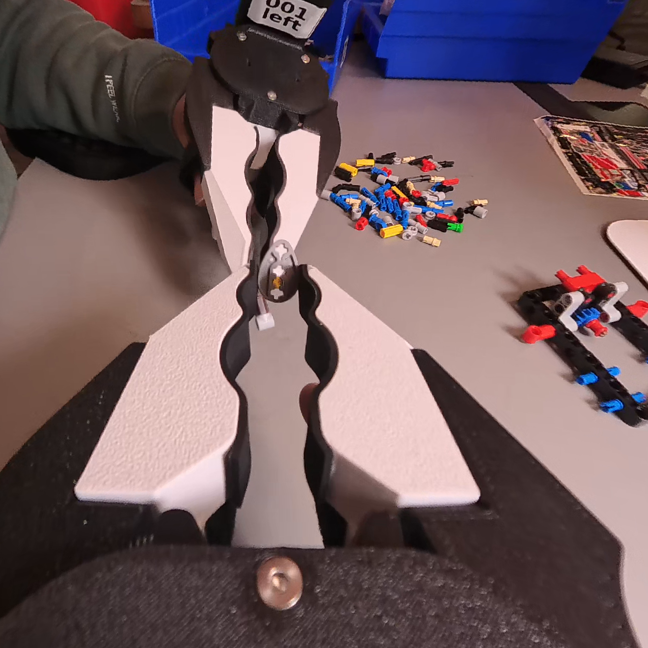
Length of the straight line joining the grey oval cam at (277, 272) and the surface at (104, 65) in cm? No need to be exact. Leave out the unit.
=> 28
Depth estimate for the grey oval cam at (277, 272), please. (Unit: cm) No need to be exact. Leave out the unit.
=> 14
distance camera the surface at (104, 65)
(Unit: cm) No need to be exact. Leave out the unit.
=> 28
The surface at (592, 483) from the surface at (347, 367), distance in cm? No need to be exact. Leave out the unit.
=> 17
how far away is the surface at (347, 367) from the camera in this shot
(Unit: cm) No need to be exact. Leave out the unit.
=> 9
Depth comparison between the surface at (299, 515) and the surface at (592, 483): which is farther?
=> surface at (592, 483)
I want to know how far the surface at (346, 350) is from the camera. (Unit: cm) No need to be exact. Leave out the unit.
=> 10
